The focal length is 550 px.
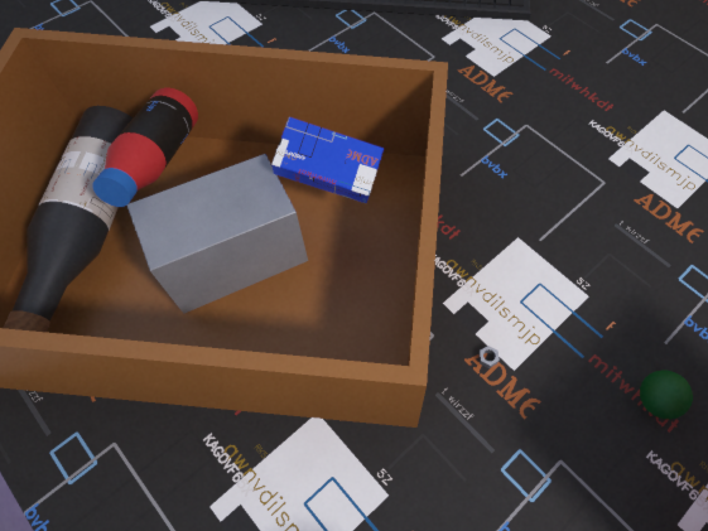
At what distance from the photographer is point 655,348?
480mm

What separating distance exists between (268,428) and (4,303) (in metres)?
0.27

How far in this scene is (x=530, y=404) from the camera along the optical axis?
1.518 ft

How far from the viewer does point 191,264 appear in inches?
18.15

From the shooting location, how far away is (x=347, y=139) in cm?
47.0

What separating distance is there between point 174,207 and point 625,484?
431mm

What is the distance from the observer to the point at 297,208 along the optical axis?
56.8 centimetres

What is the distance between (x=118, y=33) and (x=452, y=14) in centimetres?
41.8

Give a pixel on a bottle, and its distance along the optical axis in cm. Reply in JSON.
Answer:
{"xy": [67, 221], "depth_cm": 50.4}

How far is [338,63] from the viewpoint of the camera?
1.644 feet

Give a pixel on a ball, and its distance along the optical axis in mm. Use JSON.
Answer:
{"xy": [665, 394], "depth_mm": 423}

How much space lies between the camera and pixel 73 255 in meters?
0.51

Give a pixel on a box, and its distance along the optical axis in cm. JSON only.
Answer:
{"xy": [218, 232], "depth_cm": 45.8}

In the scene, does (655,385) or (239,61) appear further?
(239,61)

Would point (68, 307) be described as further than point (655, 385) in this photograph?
Yes

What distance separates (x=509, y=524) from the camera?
420 millimetres

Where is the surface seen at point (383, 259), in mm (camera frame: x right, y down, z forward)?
(29, -6, 535)

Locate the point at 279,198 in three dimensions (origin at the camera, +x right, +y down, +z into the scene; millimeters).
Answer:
(-62, -56, 472)

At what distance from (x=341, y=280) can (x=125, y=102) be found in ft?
0.96
